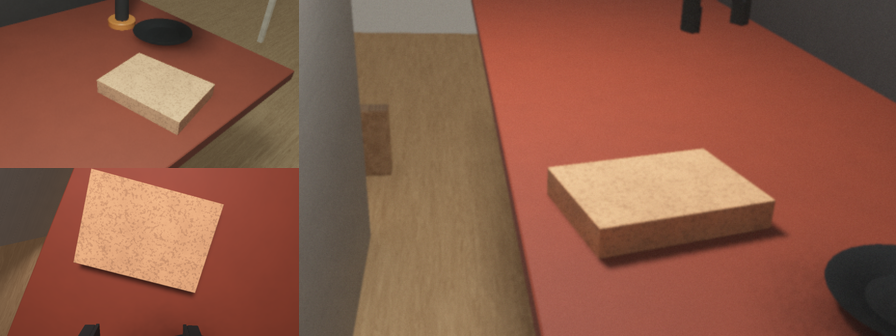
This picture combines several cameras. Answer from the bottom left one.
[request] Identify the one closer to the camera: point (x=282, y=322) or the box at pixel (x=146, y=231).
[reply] Looking at point (x=282, y=322) and the box at pixel (x=146, y=231), what sits nearer the lens is the box at pixel (x=146, y=231).
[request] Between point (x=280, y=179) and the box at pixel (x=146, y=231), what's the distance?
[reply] The distance from point (x=280, y=179) to the box at pixel (x=146, y=231) is 24.5 cm.
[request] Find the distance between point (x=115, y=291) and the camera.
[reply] Measured from the camera, point (x=115, y=291) is 37.7 cm away.
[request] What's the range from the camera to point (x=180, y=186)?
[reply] The camera sees point (x=180, y=186) at a depth of 33.8 cm.
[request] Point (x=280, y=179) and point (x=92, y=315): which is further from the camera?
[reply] Between point (x=280, y=179) and point (x=92, y=315), the one lying at greater depth is point (x=92, y=315).
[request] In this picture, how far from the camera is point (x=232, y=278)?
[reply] In camera coordinates, point (x=232, y=278) has a depth of 36.9 cm.
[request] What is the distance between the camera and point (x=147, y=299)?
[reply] The camera is separated from point (x=147, y=299) by 37.9 cm.
